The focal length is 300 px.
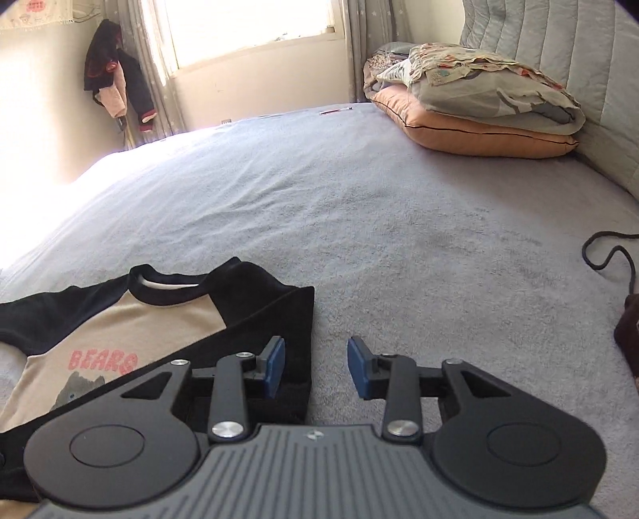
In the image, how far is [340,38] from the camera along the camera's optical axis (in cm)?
173.2

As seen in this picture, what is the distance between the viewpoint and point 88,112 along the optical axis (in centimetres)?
165.9

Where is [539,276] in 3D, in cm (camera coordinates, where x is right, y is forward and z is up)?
(22.5, 23.6, -0.6)

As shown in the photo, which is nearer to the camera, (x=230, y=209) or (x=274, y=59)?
(x=230, y=209)

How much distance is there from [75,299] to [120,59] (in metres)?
2.449

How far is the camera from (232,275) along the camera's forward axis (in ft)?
0.940

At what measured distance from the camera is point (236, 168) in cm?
64.1

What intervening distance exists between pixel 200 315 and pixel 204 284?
0.120ft

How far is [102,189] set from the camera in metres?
0.858

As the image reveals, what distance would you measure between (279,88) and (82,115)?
66.11 inches

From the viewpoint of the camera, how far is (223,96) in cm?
206.3

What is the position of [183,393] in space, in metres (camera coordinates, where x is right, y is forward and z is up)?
(-0.037, 0.073, -0.034)

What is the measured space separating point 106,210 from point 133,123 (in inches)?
78.88

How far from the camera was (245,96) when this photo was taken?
6.775ft

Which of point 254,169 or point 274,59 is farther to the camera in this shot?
point 274,59

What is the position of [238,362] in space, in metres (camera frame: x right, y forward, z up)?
(-0.025, 0.090, -0.029)

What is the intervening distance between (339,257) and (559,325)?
0.232 metres

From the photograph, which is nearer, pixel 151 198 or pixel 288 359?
pixel 288 359

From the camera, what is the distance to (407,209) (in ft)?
1.213

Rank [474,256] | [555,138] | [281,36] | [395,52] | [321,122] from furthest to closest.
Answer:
[281,36]
[395,52]
[321,122]
[555,138]
[474,256]

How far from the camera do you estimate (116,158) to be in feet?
4.217

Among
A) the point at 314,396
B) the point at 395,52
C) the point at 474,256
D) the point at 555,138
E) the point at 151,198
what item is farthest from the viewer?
the point at 395,52

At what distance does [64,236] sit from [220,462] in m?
0.835
